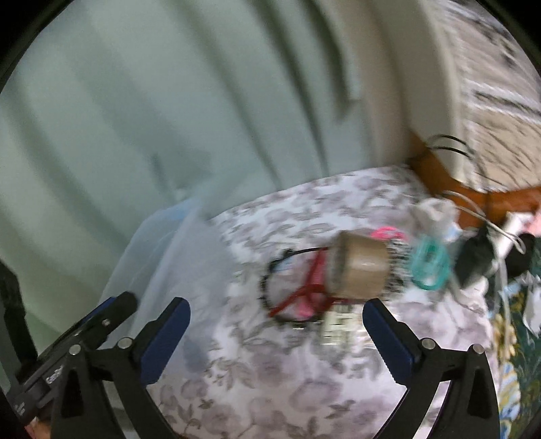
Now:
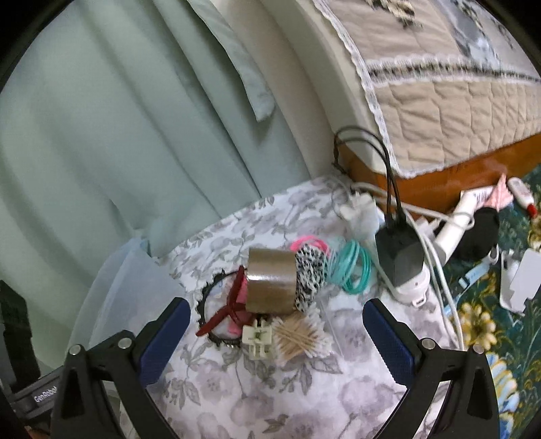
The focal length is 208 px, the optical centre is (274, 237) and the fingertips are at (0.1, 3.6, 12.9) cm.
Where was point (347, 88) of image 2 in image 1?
[450, 99]
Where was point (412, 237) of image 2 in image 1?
[490, 250]
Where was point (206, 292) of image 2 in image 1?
[272, 267]
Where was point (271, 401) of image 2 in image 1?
[338, 386]
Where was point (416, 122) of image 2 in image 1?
[497, 147]
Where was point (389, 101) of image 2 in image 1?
[483, 123]
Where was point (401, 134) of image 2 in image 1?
[484, 153]
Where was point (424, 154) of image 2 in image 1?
[495, 174]
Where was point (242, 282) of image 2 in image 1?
[318, 263]
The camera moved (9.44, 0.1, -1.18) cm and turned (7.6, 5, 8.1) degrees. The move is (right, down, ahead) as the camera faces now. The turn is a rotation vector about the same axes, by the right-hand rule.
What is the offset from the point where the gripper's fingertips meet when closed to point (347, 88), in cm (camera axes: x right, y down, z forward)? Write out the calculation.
In image 1: (450, 99)
Lens distortion: too large to triangulate
Depth by eye ~ 19.0 cm
Right of the camera ~ 8.7 cm
Down from the camera ~ -17.9 cm
Offset = (right, down, depth) - fingertips = (8.7, -17.9, 19.0) - (0.1, 3.6, 12.9) = (8.6, -21.5, 6.1) cm
Between the fingers? no
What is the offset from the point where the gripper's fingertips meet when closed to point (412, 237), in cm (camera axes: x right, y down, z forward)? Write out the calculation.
In image 1: (490, 250)
Lens distortion: too large to triangulate
Depth by eye ~ 16.0 cm
Right of the camera ~ 12.5 cm
Down from the camera ~ 0.0 cm
Offset = (right, down, depth) - fingertips = (12.5, 0.0, 16.0) - (0.1, 3.6, 12.9) = (12.4, -3.6, 3.1) cm
Between the fingers? no
